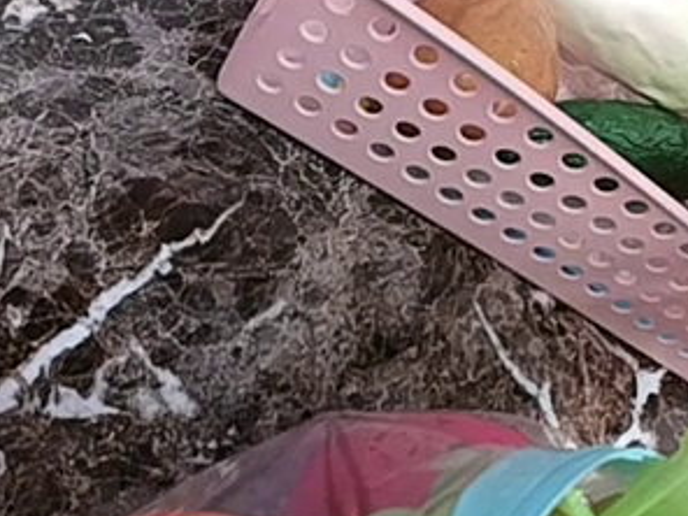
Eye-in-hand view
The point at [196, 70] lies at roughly 270 millimeters from the camera.
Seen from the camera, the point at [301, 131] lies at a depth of 272 millimeters.
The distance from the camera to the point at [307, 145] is 277 millimeters.
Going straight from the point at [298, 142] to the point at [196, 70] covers 44 millimeters.
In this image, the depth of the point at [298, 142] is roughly 281 millimeters.
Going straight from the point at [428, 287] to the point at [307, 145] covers 67 millimeters.
